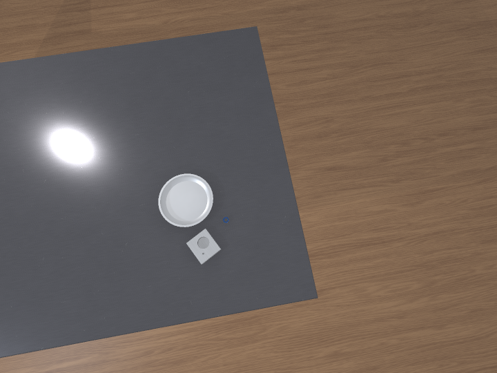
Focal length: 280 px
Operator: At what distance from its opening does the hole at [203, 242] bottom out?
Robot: about 1 centimeter
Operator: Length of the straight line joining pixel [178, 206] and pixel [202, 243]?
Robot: about 11 centimeters
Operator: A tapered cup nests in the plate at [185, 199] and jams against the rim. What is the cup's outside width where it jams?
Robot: about 12 centimeters
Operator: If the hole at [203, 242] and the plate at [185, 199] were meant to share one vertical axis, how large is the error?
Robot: about 11 centimeters
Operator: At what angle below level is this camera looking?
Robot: about 74 deg
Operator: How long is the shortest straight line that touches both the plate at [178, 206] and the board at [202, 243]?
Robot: about 2 centimeters
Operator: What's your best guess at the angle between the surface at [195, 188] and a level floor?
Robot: about 0 deg
